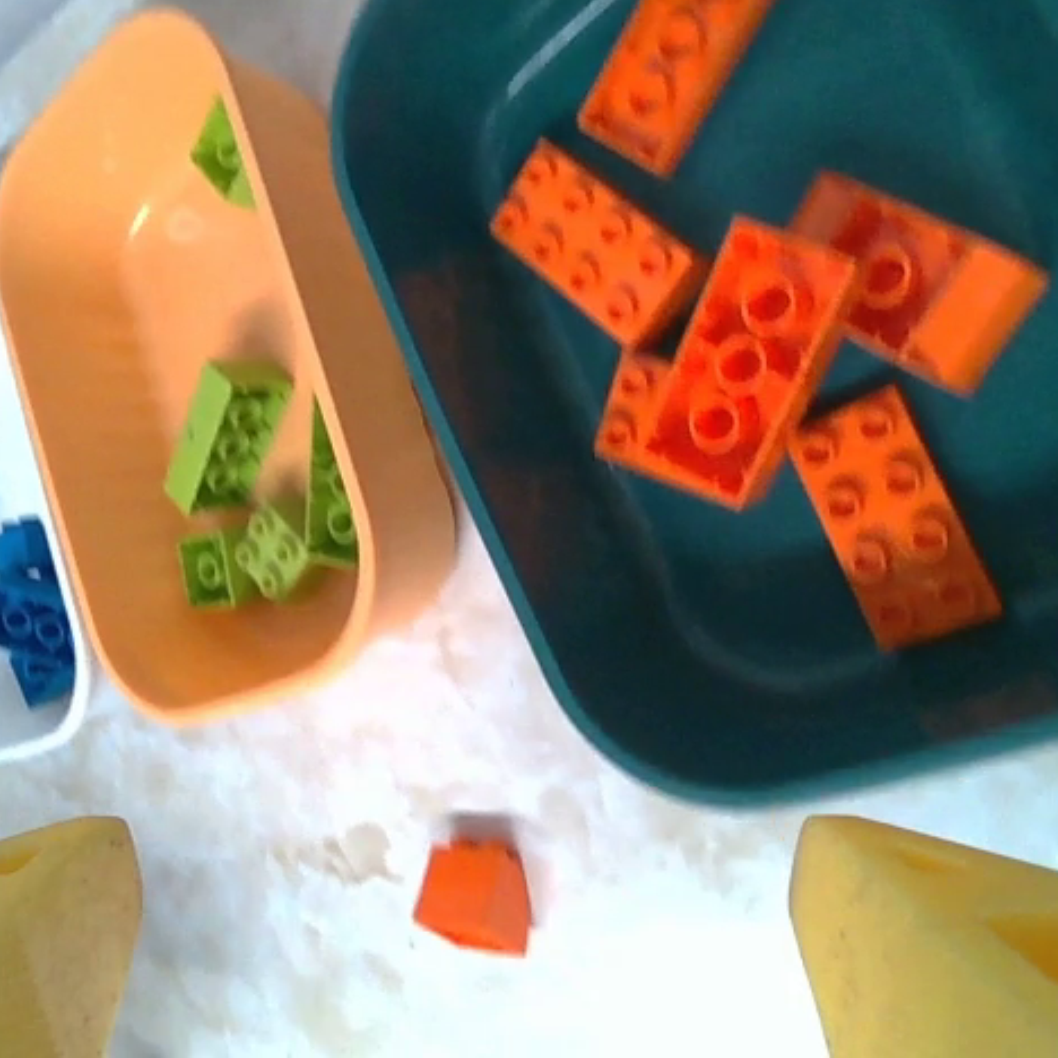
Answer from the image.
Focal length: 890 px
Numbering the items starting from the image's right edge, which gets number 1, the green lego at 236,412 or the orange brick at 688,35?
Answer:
the orange brick
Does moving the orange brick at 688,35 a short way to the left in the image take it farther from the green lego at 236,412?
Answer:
no
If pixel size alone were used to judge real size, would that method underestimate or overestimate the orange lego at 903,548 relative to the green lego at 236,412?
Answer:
overestimate
